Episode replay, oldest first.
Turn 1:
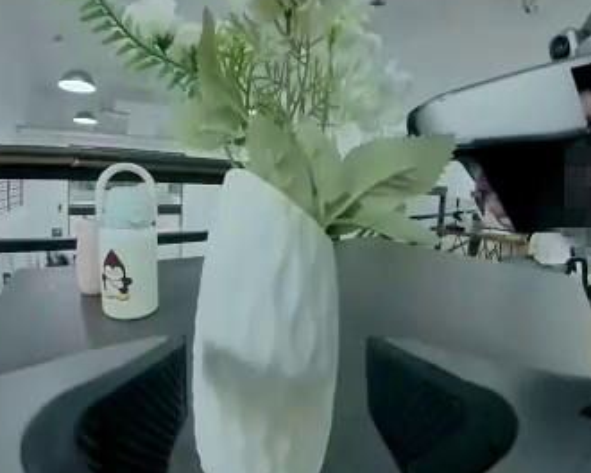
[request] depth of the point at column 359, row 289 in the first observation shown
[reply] About 57.0 cm
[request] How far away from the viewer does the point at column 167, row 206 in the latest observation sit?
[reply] About 736.1 cm
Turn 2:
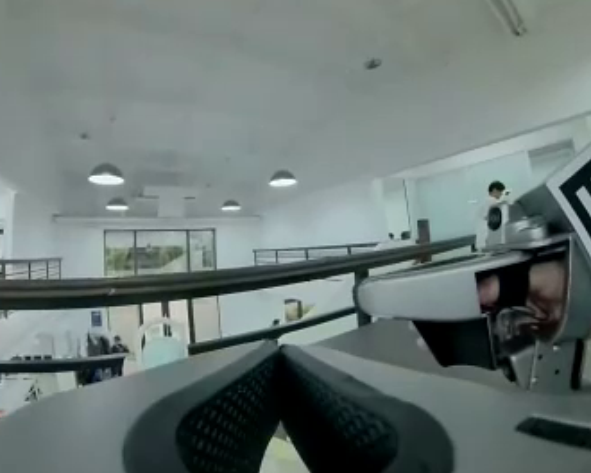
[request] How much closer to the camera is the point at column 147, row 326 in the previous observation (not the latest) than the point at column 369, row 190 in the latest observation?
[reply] 512.1 cm
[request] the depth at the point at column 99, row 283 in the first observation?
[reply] About 41.5 cm
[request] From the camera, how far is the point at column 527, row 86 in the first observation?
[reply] About 8.6 cm
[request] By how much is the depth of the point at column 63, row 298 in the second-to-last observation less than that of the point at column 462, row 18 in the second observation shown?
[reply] 207.8 cm
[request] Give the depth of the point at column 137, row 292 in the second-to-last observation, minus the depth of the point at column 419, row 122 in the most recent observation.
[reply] -375.2 cm
